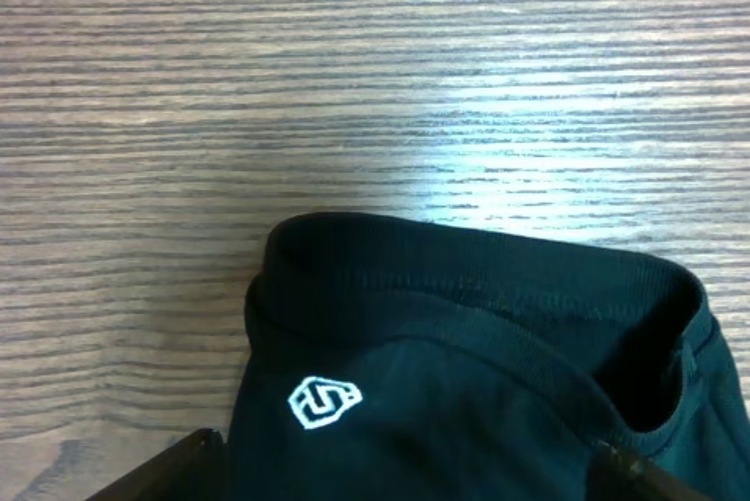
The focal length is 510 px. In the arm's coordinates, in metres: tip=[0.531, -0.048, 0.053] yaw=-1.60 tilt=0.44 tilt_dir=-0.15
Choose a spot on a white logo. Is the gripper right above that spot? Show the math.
White logo: pixel (324, 396)
Going straight down, the gripper lands at: (397, 392)
Gap right in the picture ≈ -0.021 m
Gap up in the picture ≈ -0.001 m
Picture right, in the arm's axes = (cos(yaw), sin(yaw)) = (cos(-1.60), sin(-1.60)) = (-0.029, -1.000)
Picture up, in the arm's axes = (-sin(yaw), cos(yaw)) = (1.000, -0.029)
Move = gap right × picture right + gap up × picture up = -0.021 × (-0.029, -1.000) + (-0.001) × (1.000, -0.029) = (0.000, 0.021) m
Goal = tip + move = (0.531, -0.048) + (0.000, 0.021) = (0.531, -0.027) m
Length of the move = √(0.000² + 0.021²) = 0.021 m
Lined up (within 0.02 m)? 0.021 ≥ 0.02, so no
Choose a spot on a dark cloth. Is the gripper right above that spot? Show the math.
Dark cloth: pixel (523, 347)
Going straight down, the gripper lands at: (397, 392)
Gap right in the picture ≈ 0.036 m
Gap up in the picture ≈ 0.013 m
Picture right, in the arm's axes = (cos(yaw), sin(yaw)) = (cos(-1.60), sin(-1.60)) = (-0.029, -1.000)
Picture up, in the arm's axes = (-sin(yaw), cos(yaw)) = (1.000, -0.029)
Move = gap right × picture right + gap up × picture up = 0.036 × (-0.029, -1.000) + 0.013 × (1.000, -0.029) = (0.012, -0.036) m
Goal = tip + move = (0.531, -0.048) + (0.012, -0.036) = (0.543, -0.084) m
Length of the move = √(0.012² + (-0.036)²) = 0.038 m
Lined up (within 0.02 m)? 0.038 ≥ 0.02, so no
